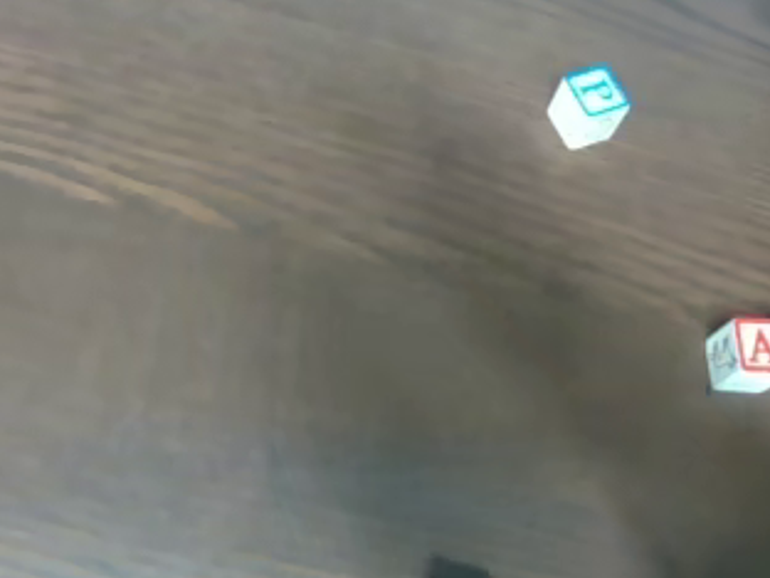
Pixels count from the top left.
**Question:** How much jaw opening does the block @ column 591, row 104 require, in cm?
**Answer:** 4.1

